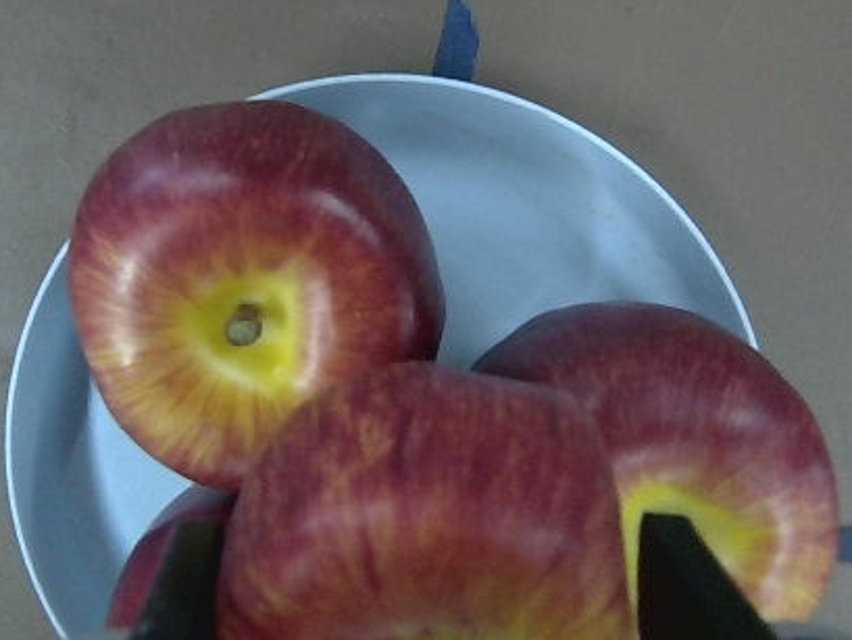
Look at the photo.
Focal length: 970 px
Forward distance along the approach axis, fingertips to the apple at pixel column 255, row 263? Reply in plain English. Approx. 2.1 centimeters.
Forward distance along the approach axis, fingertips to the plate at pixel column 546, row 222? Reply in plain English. Approx. 8.4 centimeters.
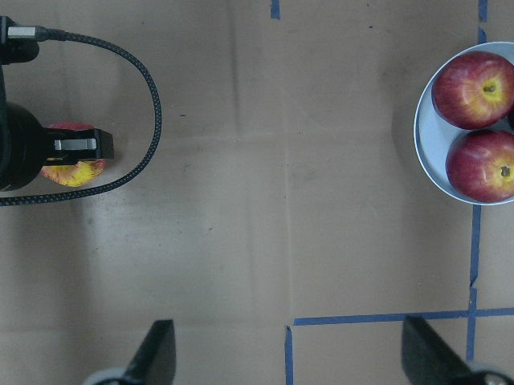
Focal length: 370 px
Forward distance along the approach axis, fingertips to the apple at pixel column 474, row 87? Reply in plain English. Approx. 22.3 centimeters.
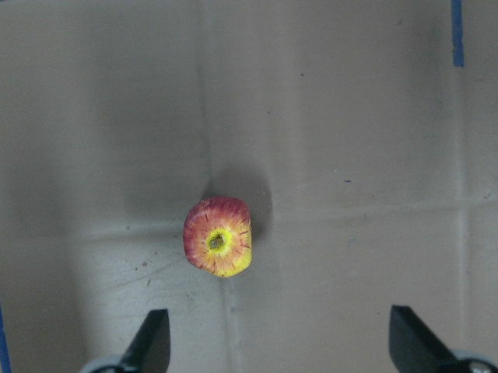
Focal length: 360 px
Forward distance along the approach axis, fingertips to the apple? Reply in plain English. Approx. 13.7 centimeters.
